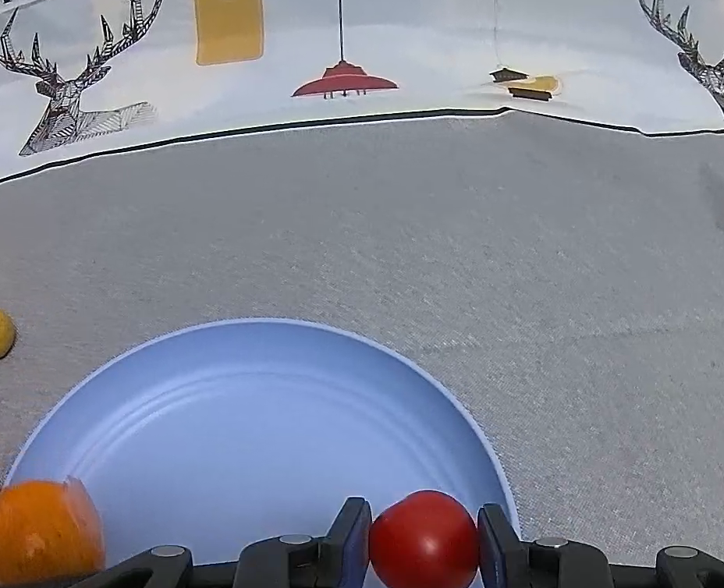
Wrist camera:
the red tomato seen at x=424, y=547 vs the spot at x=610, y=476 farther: spot at x=610, y=476
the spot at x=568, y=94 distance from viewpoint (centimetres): 42.1
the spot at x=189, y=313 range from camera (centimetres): 29.2
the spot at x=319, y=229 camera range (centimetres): 33.0
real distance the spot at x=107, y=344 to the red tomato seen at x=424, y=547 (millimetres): 215
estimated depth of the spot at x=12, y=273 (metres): 0.322
